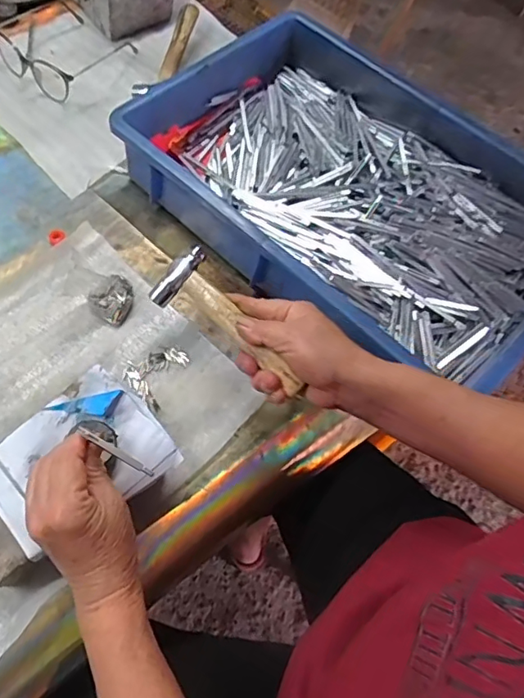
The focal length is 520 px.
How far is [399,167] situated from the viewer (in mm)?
600

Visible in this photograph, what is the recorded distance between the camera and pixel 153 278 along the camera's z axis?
526mm

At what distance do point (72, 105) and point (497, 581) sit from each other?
0.63 meters

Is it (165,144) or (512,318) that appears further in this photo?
(165,144)

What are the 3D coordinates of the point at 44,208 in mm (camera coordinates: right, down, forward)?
(-241, -153, 540)

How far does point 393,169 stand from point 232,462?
35.4 cm

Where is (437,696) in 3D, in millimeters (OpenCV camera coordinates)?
(74, 156, 242)

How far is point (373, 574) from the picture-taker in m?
0.39

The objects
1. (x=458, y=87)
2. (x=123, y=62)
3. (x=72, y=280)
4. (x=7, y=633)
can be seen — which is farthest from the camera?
(x=458, y=87)

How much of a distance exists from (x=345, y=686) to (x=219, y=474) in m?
0.19

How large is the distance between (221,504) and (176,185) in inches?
11.93

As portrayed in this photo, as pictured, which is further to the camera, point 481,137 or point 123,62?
point 123,62

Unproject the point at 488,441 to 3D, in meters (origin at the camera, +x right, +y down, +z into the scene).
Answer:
(0.144, 0.065, 0.389)

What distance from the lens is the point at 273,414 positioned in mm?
477

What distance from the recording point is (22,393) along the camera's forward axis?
16.51 inches

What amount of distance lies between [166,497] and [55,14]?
0.65 m

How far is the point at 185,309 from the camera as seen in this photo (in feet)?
1.69

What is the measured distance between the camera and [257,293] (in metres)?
0.54

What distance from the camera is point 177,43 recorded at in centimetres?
64.7

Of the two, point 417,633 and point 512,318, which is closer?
point 417,633

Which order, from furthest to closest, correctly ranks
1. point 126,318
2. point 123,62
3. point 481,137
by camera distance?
point 123,62 → point 481,137 → point 126,318

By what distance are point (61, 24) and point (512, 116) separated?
1258mm

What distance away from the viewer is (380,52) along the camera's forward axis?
1.68 metres
